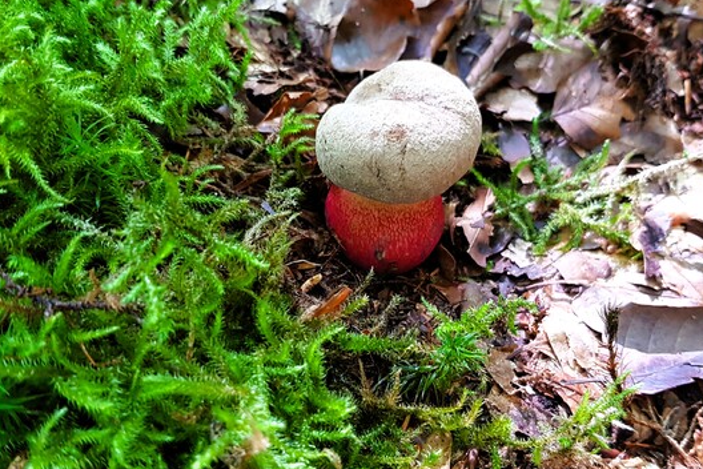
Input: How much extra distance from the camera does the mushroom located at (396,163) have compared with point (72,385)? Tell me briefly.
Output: Looks like 7.0 cm.
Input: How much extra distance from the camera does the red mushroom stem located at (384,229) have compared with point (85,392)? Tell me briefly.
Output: Looks like 11.6 cm.
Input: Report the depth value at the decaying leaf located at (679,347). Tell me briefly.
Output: Somewhere near 31.8 cm.
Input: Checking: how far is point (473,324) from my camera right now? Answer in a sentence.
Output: I'd say 29.4 cm.
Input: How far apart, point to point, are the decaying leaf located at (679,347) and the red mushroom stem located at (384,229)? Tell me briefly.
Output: Looks like 14.0 cm.
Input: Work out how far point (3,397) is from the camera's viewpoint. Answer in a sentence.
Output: It's 21.2 cm away.
